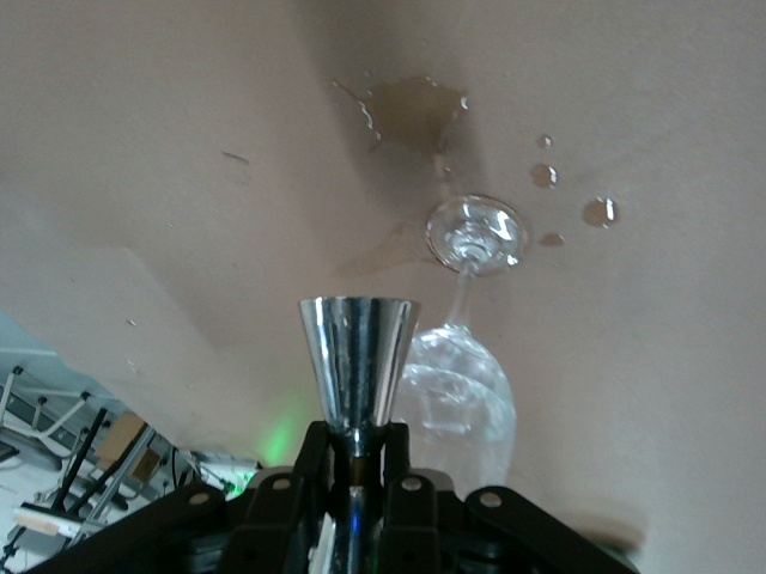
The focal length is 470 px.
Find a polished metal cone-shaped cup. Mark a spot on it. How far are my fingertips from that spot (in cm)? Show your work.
Where the fingertips would meet: at (357, 467), depth ≈ 16.4 cm
Polished metal cone-shaped cup: at (360, 335), depth ≈ 14.0 cm
Forward = object depth − fingertip depth = 14.0 − 16.4 = -2.4 cm
Right of the fingertips ≈ 0.3 cm
Down from the fingertips ≈ -4.9 cm
Total distance = √(forward² + right² + down²) = √((-2.4)² + 0.3² + (-4.9)²) = 5.5 cm
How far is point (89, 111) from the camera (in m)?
0.33
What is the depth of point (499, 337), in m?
0.39
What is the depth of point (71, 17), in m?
0.28
